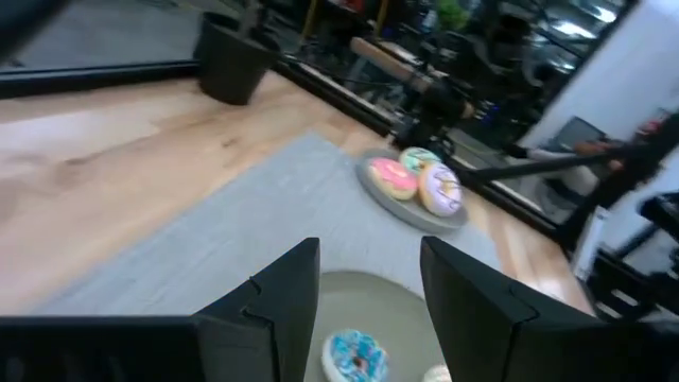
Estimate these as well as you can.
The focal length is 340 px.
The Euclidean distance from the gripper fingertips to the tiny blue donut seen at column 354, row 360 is 6.4 inches.
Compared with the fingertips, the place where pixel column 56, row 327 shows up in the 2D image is lower.
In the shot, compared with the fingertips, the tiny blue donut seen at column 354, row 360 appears lower.
